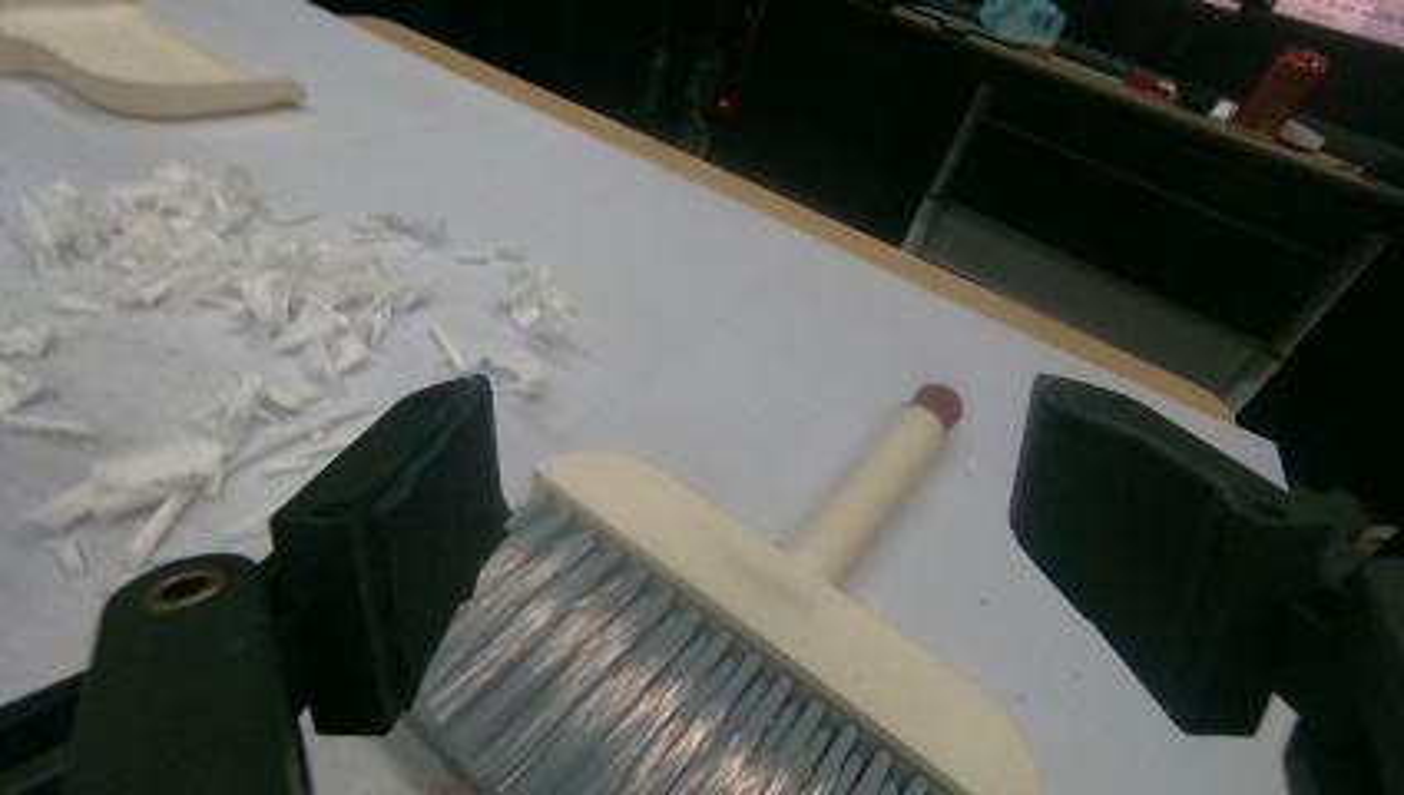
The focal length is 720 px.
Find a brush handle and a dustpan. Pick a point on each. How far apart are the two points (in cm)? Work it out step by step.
Brush handle: at (849, 518), depth: about 26.4 cm
Dustpan: at (94, 44), depth: about 42.2 cm
Gap in the image plane: about 48.3 cm
Depth gap = 42.2 - 26.4 = 15.8 cm
Distance = sqrt(gap in the image plane^2 + depth gap^2) = sqrt(48.3^2 + 15.8^2) = 50.8 cm
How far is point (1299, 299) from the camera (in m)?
1.38
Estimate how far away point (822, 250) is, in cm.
46.3
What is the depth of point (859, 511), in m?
0.27
